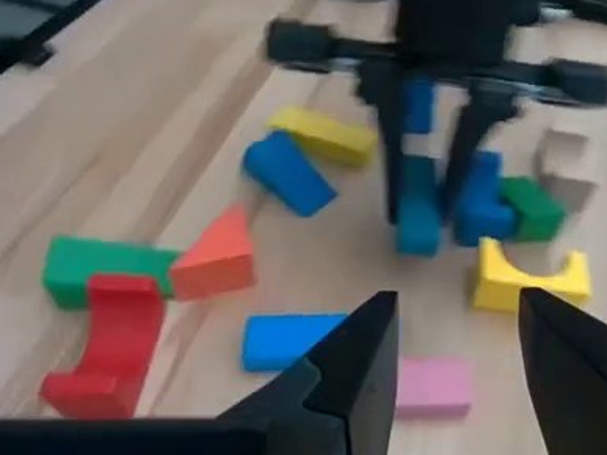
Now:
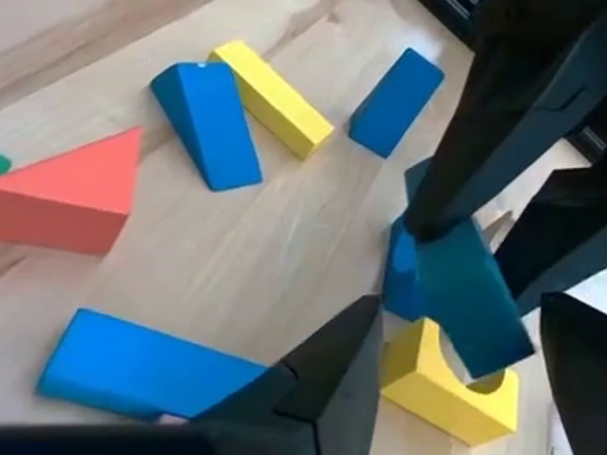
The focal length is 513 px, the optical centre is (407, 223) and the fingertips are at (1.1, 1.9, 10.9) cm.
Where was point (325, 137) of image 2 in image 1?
[371, 143]
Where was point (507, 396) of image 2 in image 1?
[578, 271]
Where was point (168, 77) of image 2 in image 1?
[249, 158]
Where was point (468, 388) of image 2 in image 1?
[539, 276]
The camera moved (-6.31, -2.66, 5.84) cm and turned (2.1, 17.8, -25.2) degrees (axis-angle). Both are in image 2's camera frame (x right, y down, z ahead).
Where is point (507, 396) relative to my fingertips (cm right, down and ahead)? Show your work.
Match in image 1: (578, 271)
Lens distortion: small
With the camera's turn undone = (578, 271) rotated by (-2.1, -17.8, 25.2) degrees = (379, 319)
Shift in x = 379 − 507 = -128 px
Pixels from centre = 379 − 407 = -28 px
Depth = (focal length × move right − pixels from centre × move ahead) ÷ shift = (513 × (-6.31) − (-28) × 5.84) ÷ (-128) = (-3237.03 − (-163.52)) ÷ (-128) = -3073.51 ÷ (-128) = 24.0 cm
Right of the camera = (x − centre x) × depth ÷ focal length = (507 − 407) × 24.0 ÷ 513 = 4.7 cm
Down from the camera = (y − centre y) × depth ÷ focal length = (396 − 223) × 24.0 ÷ 513 = 8.1 cm
From the fingertips = (right, down, depth) − fingertips = (4.7, 8.1, 24.0) − (1.1, 1.9, 10.9) = (3.6, 6.2, 13.1) cm
Is that point where the fingertips would close? no
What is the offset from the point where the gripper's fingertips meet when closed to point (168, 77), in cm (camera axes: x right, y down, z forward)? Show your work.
Match in image 1: (249, 158)
Lens distortion: small
With the camera's turn undone = (249, 158) rotated by (-2.1, -17.8, 25.2) degrees = (105, 61)
Shift in x = 105 − 168 = -63 px
Pixels from centre = 105 − 407 = -302 px
Depth = (focal length × move right − pixels from centre × move ahead) ÷ shift = (513 × (-6.31) − (-302) × 5.84) ÷ (-63) = (-3237.03 − (-1763.68)) ÷ (-63) = -1473.35 ÷ (-63) = 23.4 cm
Right of the camera ≈ -11.1 cm
Down from the camera ≈ -6.8 cm
From the fingertips = (right, down, depth) − fingertips = (-11.1, -6.8, 23.4) − (1.1, 1.9, 10.9) = (-12.2, -8.7, 12.5) cm
Is that point where the fingertips would close? no
